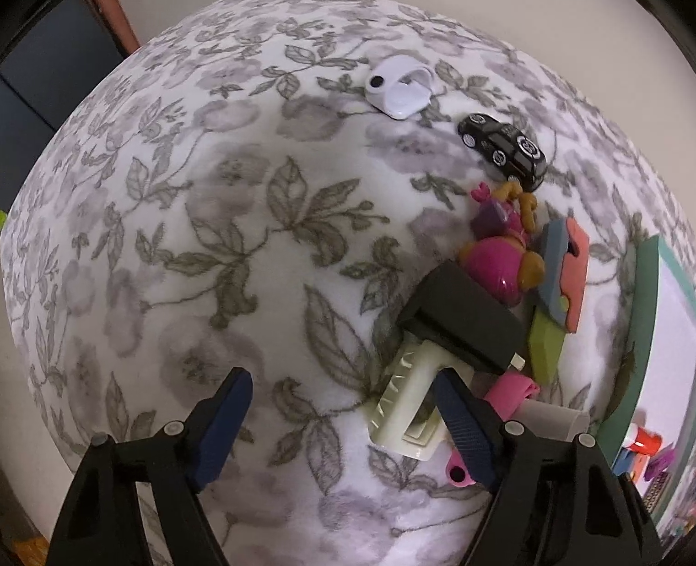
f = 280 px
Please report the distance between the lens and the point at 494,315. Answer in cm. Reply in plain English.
The camera is separated from the point at 494,315 by 10.7cm.
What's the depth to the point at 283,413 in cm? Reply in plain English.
From the viewpoint of this photo, the point at 283,413 is 13.4cm away.
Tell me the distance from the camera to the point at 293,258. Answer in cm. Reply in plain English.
In camera coordinates, the point at 293,258 has a depth of 15.4cm.
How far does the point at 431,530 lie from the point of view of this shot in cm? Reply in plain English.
In camera coordinates, the point at 431,530 has a depth of 11.3cm.
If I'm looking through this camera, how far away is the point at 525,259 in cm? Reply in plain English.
From the look of it, the point at 525,259 is 11.5cm from the camera.
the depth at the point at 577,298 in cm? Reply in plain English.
From the viewpoint of this photo, the point at 577,298 is 12.7cm away.
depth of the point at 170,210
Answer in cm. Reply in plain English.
Relative to the camera, the point at 170,210 sits at a depth of 16.6cm.
